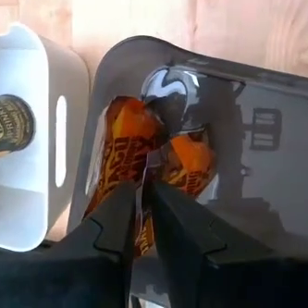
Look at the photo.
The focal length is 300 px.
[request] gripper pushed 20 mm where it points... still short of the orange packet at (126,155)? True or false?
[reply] true
